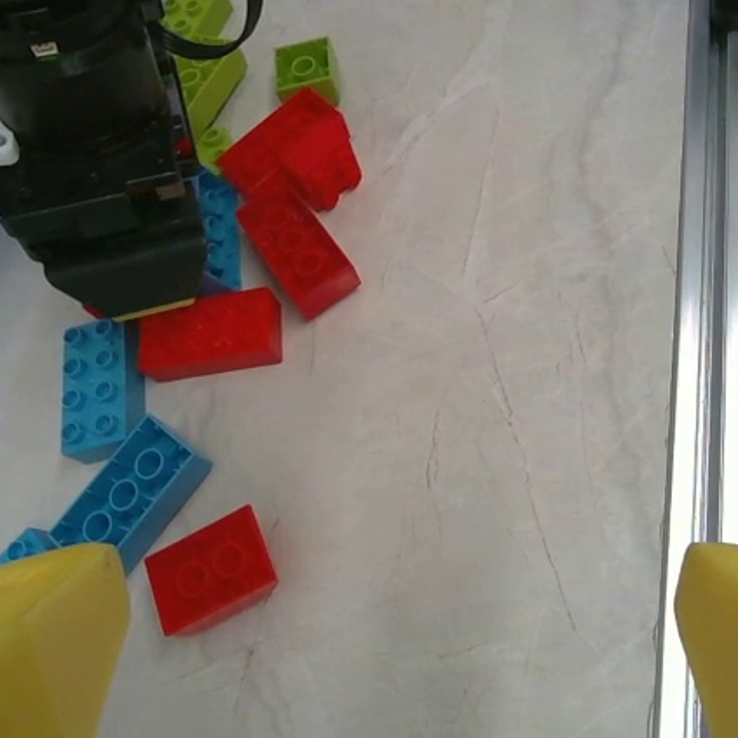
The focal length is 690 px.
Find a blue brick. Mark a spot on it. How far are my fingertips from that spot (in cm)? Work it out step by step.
Where the fingertips would meet: at (400, 580), depth ≈ 9.3 cm
Blue brick: at (154, 471), depth ≈ 29.7 cm
Forward = object depth − fingertip depth = 29.7 − 9.3 = 20.4 cm
Right of the fingertips ≈ -10.5 cm
Down from the fingertips ≈ 3.0 cm
Total distance = √(forward² + right² + down²) = √(20.4² + (-10.5)² + 3.0²) = 23.1 cm
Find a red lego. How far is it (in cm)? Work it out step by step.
Position in the image: (213, 573)
Edge pixels: (155, 604), (266, 546)
Span in the image = √((266 − 155)² + (604 − 546)²) = 125 px
Physical span ≈ 4.8 cm
Distance = focal length × physical span ÷ span in the image = 690 × 4.8 ÷ 125 = 26.5 cm
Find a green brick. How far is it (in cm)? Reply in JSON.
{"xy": [306, 65], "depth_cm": 37.2}
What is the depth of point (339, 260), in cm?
31.4
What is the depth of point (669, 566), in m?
0.25
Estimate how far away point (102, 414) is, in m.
0.30
